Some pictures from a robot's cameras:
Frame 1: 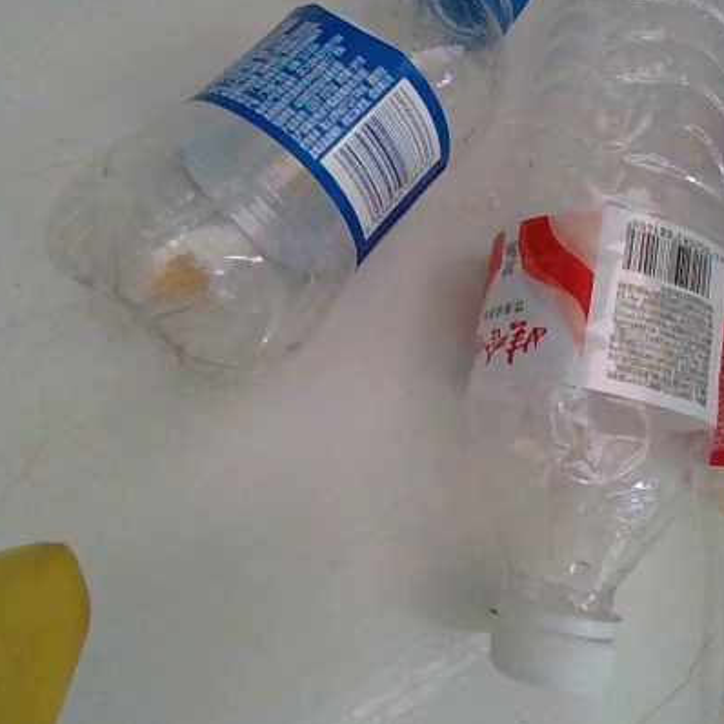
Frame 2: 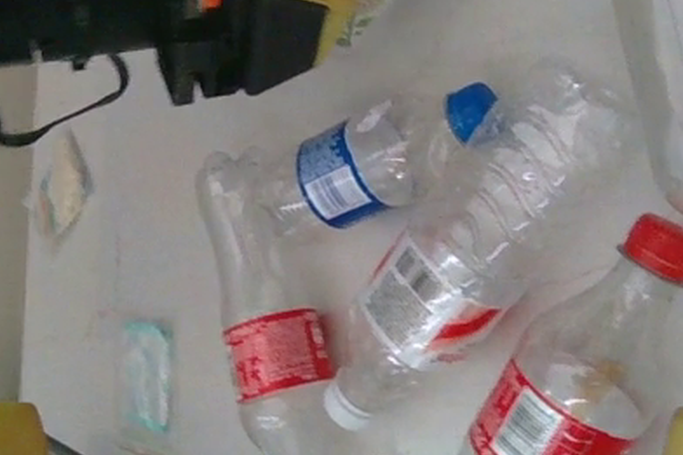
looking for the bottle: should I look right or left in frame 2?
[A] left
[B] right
[B]
